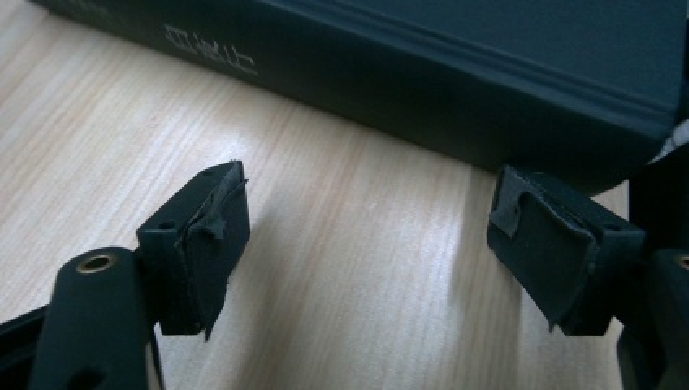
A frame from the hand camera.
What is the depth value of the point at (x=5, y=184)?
~10.9 cm

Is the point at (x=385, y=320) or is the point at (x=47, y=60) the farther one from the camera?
the point at (x=47, y=60)

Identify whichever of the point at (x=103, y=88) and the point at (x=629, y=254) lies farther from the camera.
the point at (x=103, y=88)

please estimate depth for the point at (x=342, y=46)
~8.5 cm

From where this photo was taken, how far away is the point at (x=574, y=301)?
~6.5 cm

